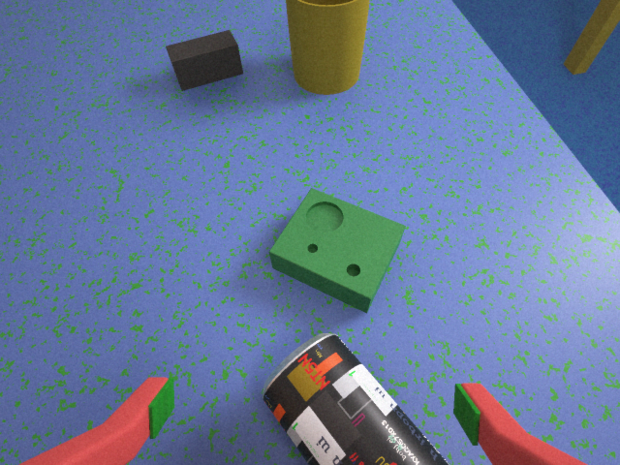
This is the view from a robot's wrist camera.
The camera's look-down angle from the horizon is 58°.
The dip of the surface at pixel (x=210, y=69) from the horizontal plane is 90°.
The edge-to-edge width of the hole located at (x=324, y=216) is 26mm.
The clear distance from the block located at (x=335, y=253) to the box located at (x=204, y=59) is 181mm.
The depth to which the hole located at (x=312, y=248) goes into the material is 6mm.
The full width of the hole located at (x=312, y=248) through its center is 7mm.
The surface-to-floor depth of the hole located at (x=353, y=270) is 8mm.
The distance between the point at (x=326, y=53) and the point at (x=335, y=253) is 188mm.
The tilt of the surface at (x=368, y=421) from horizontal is 13°.
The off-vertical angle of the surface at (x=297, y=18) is 1°.
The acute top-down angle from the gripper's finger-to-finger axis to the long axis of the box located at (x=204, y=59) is 24°.
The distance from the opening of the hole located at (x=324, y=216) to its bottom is 4mm.
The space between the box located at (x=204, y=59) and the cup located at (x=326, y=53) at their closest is 50mm.
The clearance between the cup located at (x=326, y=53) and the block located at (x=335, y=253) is 133mm.
